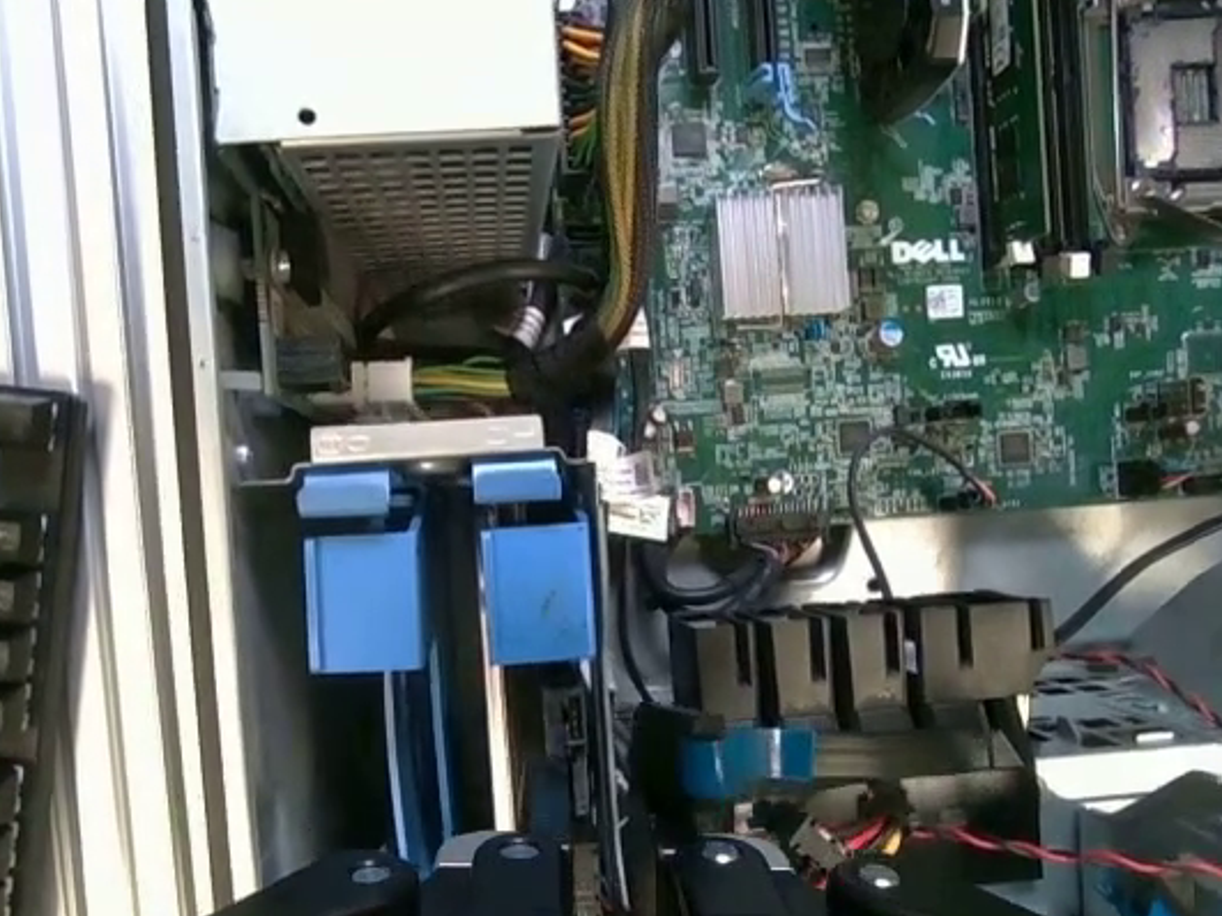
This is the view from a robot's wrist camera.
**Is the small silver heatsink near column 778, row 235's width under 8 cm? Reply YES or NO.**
YES

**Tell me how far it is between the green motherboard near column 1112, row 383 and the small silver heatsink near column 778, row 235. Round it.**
13 cm

